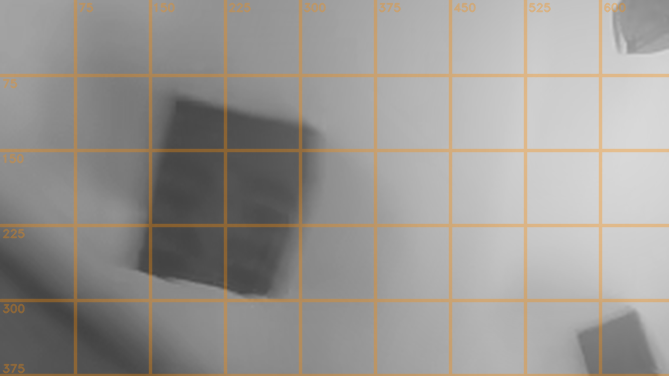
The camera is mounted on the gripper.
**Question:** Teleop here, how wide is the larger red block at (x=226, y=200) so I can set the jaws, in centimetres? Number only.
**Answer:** 3.2

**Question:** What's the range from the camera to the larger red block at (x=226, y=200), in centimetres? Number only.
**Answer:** 18.5

